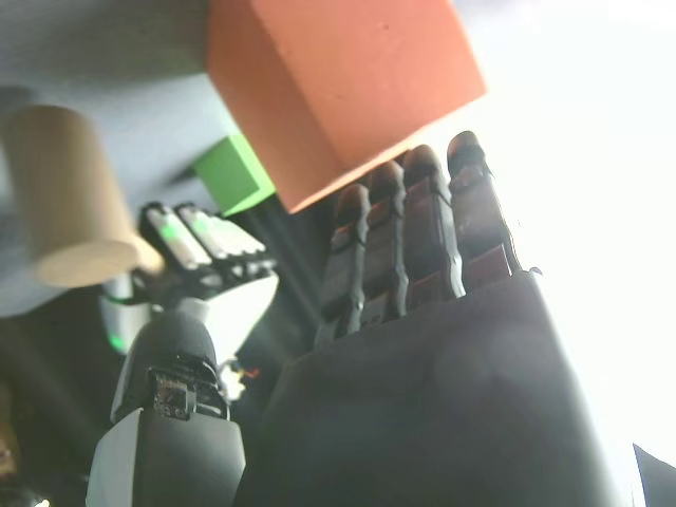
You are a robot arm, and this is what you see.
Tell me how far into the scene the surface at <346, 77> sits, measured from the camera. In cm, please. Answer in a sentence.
The camera is 15.1 cm from the surface at <346, 77>.
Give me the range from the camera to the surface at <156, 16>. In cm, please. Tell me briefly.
Somewhere near 15.3 cm.
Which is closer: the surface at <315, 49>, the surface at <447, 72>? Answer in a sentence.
It looks like the surface at <315, 49> is nearer.
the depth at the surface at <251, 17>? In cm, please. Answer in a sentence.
It's about 14.0 cm away.
